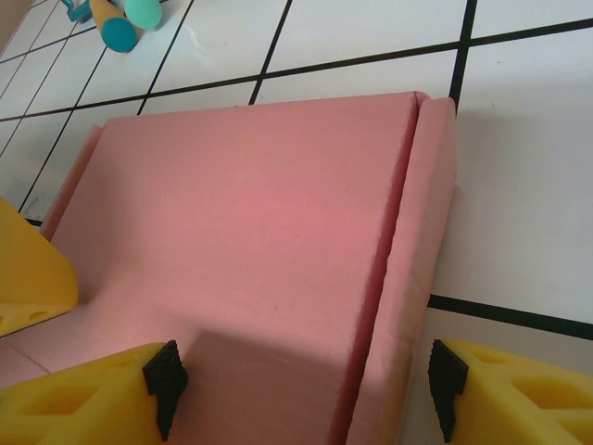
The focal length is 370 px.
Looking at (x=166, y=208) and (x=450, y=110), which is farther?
(x=166, y=208)

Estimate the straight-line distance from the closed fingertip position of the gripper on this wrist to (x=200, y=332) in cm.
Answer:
2.9

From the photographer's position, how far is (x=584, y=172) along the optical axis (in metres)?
0.103

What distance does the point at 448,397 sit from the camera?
0.272ft

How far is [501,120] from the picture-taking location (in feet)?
0.397

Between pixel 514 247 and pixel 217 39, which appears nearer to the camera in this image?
pixel 514 247

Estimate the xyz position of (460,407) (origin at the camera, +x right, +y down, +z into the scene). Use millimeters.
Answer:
(35, 39, 77)

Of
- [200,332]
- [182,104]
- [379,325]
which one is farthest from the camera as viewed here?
[182,104]

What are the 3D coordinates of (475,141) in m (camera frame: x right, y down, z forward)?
(0.061, -0.029, 0.123)

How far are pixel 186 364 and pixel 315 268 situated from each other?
0.144ft

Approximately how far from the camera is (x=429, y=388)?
103mm

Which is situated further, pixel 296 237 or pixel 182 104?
pixel 182 104

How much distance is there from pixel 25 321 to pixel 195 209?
0.187 feet

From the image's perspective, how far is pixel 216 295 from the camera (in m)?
0.100

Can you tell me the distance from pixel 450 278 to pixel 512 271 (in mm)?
17

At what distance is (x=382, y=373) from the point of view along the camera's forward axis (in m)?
0.074

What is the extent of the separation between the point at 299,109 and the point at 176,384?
83mm

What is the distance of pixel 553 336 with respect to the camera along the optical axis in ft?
0.304

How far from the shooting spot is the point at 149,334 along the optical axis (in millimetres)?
107

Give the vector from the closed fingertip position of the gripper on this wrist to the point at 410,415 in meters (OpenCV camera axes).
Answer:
(0.030, 0.019, 0.009)

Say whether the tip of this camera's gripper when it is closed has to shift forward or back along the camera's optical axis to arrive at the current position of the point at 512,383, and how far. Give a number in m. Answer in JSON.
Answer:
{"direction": "back", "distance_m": 0.025}

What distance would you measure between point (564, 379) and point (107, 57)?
364 millimetres

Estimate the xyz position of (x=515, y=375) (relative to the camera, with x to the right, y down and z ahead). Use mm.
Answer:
(42, 29, 70)

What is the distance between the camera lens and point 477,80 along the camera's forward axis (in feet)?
0.430

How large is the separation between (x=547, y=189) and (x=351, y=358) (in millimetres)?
79

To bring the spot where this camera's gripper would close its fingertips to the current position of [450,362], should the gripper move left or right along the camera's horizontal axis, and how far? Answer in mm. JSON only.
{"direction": "right", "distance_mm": 32}

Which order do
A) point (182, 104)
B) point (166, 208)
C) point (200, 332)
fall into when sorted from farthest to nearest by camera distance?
point (182, 104) → point (166, 208) → point (200, 332)
